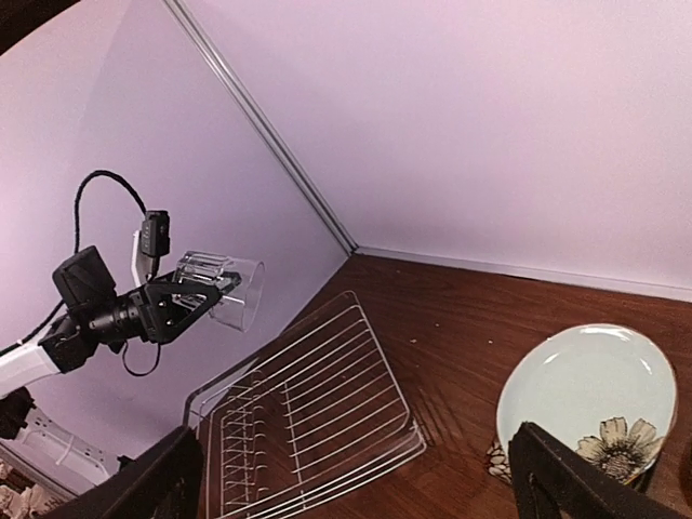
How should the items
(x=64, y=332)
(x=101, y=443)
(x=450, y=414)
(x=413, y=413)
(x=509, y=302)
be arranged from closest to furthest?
(x=64, y=332), (x=450, y=414), (x=413, y=413), (x=509, y=302), (x=101, y=443)

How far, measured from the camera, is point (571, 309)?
471 mm

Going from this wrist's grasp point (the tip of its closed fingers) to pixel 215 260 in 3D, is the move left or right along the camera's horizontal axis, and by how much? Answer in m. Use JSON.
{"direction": "left", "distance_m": 0.151}

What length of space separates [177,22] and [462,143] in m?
0.715

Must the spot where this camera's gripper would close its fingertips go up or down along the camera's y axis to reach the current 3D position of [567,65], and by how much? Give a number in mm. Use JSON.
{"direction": "up", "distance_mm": 267}

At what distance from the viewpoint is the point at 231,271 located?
0.380 meters

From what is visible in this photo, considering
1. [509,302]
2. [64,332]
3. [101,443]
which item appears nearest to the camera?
[64,332]

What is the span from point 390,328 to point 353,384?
0.129 metres

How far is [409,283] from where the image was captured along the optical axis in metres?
0.738

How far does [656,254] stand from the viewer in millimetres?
381

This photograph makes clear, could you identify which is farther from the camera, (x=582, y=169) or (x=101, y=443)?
(x=101, y=443)

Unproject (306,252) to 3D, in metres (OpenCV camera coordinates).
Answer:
(-0.115, -0.012, 0.948)

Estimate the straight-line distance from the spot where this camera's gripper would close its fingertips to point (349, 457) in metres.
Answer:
0.459

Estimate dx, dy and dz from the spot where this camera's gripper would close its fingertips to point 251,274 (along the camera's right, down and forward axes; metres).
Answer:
(-0.107, -0.036, 0.287)

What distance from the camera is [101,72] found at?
1.968ft

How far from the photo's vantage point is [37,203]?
21.89 inches

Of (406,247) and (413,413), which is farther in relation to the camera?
(406,247)

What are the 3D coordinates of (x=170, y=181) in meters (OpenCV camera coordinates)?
(-0.397, -0.167, 0.729)

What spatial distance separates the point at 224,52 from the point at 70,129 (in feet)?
1.279

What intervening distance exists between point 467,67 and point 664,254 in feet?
1.208

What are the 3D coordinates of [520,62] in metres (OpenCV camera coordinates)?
(0.199, -0.228, 0.357)

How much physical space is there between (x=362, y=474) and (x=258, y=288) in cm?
29.6

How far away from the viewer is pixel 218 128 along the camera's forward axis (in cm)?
78.2

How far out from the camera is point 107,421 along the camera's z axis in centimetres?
65.7

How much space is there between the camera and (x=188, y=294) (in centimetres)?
36.1

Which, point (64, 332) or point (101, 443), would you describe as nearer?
point (64, 332)

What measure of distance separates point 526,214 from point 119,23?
36.42 inches
